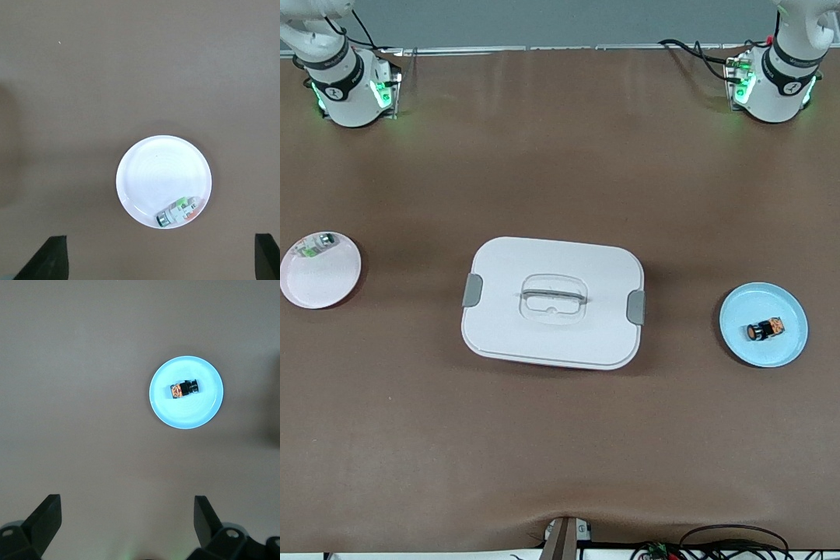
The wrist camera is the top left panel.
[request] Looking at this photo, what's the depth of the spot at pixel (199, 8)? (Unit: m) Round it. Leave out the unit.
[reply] 0.58
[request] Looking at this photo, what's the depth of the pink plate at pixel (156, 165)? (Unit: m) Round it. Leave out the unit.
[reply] 0.63
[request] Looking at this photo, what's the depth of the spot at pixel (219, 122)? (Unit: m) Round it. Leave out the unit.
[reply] 0.61
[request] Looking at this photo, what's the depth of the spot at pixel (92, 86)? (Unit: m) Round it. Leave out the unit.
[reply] 0.63
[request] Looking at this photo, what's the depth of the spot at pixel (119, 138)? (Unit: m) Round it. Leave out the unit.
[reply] 0.64
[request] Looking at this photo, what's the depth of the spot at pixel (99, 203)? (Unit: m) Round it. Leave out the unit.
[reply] 0.66
